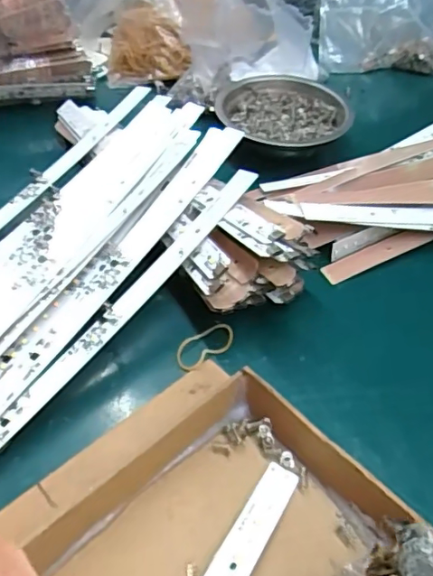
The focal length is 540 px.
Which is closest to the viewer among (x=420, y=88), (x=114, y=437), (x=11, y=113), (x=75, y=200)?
(x=114, y=437)

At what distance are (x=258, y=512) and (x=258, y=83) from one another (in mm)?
413

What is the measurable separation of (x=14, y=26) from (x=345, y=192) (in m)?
0.334

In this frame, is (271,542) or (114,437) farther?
(114,437)

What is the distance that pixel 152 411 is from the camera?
0.321 meters

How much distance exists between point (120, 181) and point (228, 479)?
0.220 metres

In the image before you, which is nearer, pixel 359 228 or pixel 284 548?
pixel 284 548

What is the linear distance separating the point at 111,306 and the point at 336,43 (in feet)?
1.584

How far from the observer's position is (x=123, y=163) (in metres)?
0.416

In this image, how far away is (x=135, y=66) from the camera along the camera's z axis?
1.939 ft

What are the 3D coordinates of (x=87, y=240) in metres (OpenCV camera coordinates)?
(-0.087, -0.032, 0.365)

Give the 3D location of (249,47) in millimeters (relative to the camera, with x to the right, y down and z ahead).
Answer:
(37, -267, 582)

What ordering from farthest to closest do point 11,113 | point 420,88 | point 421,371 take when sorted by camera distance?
point 420,88 > point 11,113 > point 421,371

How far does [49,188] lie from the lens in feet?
1.403

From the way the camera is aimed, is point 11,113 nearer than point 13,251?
No

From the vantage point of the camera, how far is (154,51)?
0.581 metres

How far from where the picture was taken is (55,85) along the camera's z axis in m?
0.532

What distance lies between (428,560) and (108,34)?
685 mm

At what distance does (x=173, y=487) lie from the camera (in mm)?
292

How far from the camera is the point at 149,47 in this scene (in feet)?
1.907

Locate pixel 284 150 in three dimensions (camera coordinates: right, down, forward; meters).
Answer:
(0.060, -0.123, 0.474)

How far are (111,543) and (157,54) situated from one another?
490 millimetres

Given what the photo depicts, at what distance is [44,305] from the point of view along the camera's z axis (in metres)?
0.345
